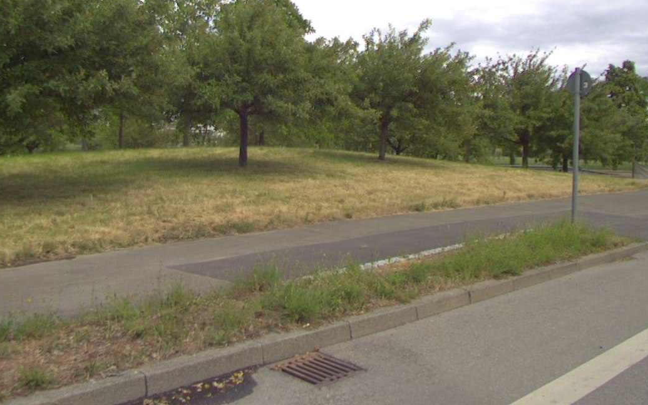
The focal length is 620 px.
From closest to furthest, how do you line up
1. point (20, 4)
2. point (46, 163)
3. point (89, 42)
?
point (20, 4) < point (89, 42) < point (46, 163)

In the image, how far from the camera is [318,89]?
16639 millimetres

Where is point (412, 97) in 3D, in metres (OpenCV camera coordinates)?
(3.30, -3.83, 24.00)

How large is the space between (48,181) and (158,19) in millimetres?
5213

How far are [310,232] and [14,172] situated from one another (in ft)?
30.9

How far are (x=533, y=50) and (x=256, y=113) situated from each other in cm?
2184

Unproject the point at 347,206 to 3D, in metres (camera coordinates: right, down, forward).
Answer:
(0.46, 0.06, 13.44)

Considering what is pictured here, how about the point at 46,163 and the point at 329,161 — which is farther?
the point at 329,161

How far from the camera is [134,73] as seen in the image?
34.2 feet

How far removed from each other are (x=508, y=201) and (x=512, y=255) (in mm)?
10222

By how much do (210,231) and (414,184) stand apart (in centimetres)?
923

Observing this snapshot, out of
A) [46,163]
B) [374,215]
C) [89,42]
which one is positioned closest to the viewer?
[89,42]

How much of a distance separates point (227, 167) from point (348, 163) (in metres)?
5.60

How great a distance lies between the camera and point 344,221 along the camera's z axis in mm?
12143

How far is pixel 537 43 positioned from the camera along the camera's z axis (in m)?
36.5

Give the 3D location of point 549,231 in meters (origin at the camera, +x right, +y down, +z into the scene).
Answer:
(3.29, 0.40, 9.85)

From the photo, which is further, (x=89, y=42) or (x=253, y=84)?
(x=253, y=84)

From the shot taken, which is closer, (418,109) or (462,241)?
(462,241)

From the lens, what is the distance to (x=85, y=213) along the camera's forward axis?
9.92m

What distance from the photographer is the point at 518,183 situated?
21.1m

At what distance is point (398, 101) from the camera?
22509 millimetres

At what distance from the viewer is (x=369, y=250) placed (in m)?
9.04

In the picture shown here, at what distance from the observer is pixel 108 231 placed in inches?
354
